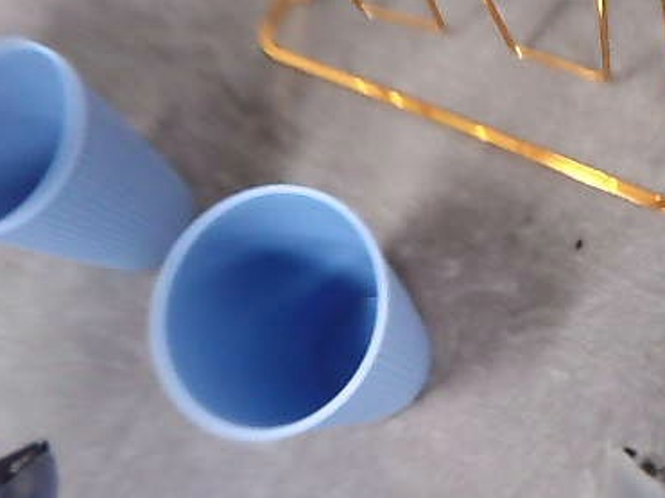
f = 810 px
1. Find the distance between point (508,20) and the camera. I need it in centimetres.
About 37.8 centimetres
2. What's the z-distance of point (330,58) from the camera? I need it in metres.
About 0.407 metres
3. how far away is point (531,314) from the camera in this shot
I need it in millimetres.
About 333 millimetres
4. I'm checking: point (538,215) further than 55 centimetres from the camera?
No
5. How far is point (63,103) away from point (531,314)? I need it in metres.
About 0.223 metres
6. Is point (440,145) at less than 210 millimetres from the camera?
No
